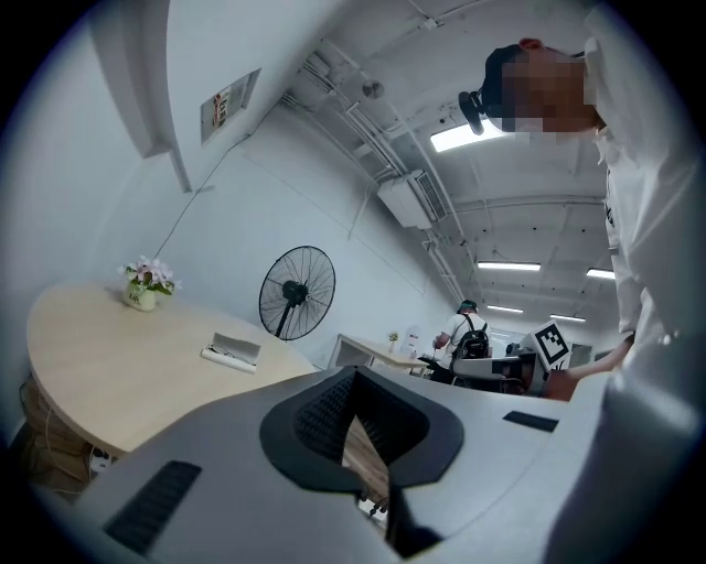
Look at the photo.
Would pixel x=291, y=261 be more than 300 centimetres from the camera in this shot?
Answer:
No.
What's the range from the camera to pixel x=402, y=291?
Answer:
Pixel x=402, y=291 sits about 337.9 centimetres away.
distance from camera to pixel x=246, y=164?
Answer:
Close to 138.2 centimetres.
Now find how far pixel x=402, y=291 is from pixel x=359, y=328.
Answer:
130.3 centimetres
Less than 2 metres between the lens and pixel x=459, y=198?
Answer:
No.
